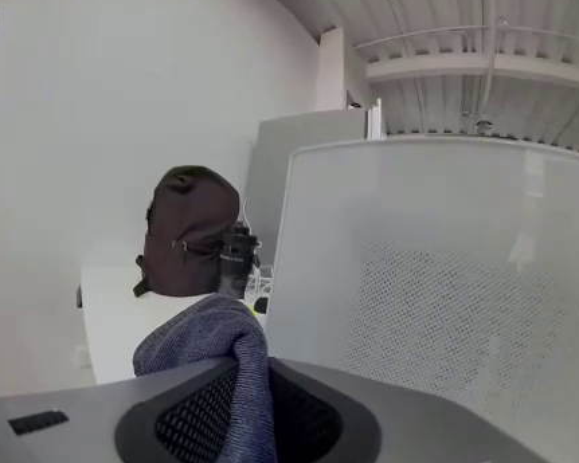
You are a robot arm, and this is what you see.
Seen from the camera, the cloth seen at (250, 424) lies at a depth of 7.2 centimetres.
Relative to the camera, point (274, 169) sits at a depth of 87.7 centimetres.
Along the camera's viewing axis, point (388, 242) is 11.6 centimetres out.
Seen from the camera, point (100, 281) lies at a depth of 39.7 centimetres.
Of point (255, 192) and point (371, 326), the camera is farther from point (255, 192).
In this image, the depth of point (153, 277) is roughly 42.4 centimetres.
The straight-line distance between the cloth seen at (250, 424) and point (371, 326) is 8.8 centimetres.
